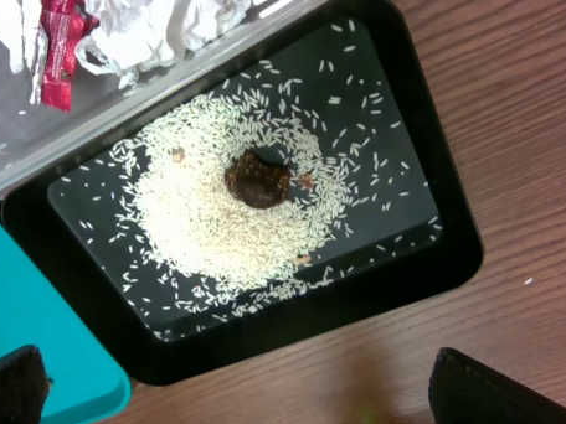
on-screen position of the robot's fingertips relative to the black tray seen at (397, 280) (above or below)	below
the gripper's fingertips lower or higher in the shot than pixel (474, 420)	higher
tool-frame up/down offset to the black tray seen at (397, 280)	8.6 centimetres down
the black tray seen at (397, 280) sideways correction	11.4 centimetres right
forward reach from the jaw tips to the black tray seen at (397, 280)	17.1 centimetres
